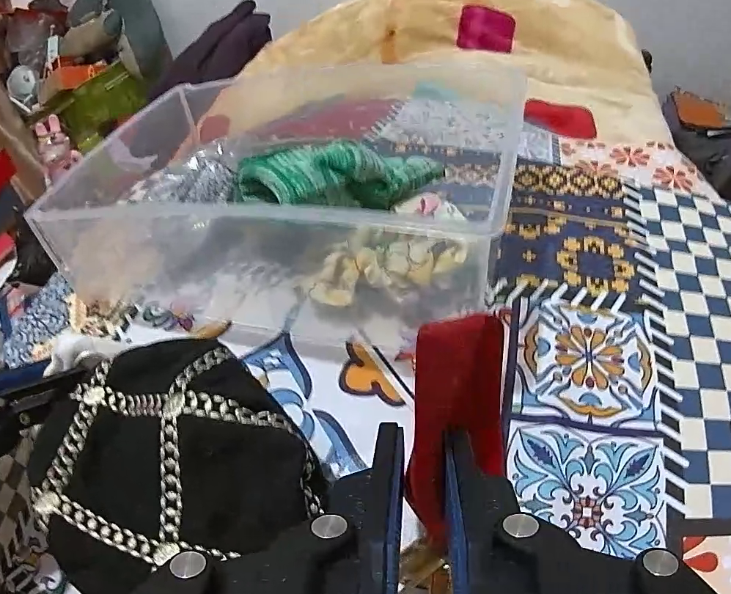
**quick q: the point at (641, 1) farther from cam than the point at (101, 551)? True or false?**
True

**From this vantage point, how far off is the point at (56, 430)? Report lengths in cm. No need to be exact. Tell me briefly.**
It's roughly 13 cm from the lens.

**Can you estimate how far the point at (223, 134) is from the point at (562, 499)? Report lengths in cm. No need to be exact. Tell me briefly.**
approx 34 cm

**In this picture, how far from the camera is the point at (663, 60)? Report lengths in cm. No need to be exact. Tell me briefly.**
Maybe 116 cm.

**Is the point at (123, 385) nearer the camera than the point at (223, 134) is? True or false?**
True

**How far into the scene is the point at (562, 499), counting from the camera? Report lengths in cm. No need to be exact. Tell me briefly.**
About 14 cm from the camera.

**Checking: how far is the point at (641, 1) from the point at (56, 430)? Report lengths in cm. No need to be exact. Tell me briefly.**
I'd say 169 cm.

